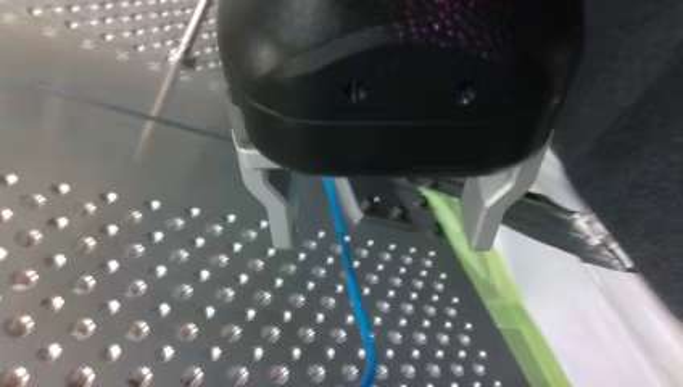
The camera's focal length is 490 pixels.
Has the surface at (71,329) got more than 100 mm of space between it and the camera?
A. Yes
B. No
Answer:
A. Yes
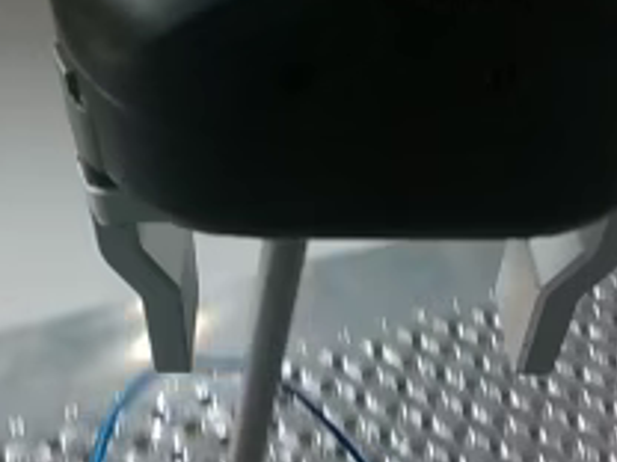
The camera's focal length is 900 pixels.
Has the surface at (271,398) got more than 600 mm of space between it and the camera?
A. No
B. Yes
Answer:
A. No
